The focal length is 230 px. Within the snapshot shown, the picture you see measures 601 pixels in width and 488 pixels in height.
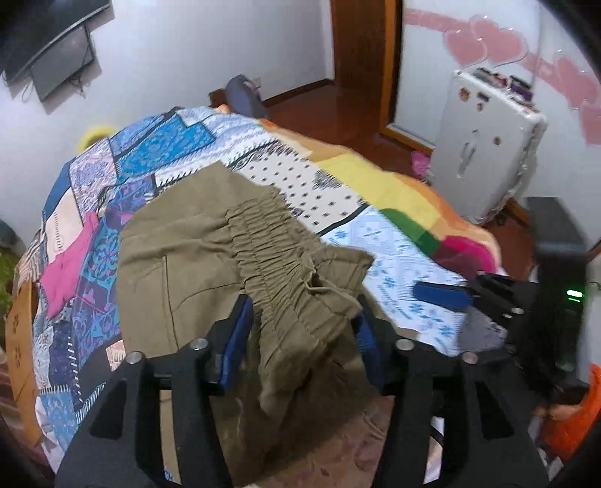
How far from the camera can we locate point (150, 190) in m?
0.295

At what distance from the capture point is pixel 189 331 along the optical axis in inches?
5.33

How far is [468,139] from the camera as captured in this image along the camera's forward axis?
0.619m

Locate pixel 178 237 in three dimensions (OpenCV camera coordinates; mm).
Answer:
(-111, -4, 188)

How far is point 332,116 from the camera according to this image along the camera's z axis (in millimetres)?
1506

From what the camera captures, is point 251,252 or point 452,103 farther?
point 452,103

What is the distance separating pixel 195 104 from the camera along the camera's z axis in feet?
4.162

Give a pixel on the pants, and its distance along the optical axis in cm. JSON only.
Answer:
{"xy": [195, 262], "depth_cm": 17.3}

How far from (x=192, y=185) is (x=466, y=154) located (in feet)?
2.929

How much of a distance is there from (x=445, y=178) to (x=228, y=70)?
1.545 m

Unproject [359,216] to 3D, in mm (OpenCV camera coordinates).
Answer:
(69, -30, 268)

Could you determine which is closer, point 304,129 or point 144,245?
point 144,245

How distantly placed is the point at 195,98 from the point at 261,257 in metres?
1.617

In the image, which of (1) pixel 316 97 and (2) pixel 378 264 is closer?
(2) pixel 378 264

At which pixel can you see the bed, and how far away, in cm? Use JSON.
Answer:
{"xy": [379, 270], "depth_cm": 21.7}

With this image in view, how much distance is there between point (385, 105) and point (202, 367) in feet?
4.639

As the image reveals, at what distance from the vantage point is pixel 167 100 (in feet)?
3.609

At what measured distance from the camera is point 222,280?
162 millimetres

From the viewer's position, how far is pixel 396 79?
94.5 centimetres
